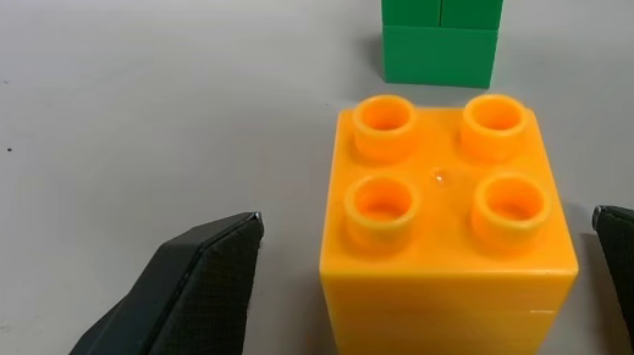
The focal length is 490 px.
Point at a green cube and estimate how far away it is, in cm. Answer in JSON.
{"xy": [434, 55], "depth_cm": 13.4}
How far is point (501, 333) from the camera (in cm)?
6.9
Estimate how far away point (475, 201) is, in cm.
6.4
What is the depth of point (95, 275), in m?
0.098
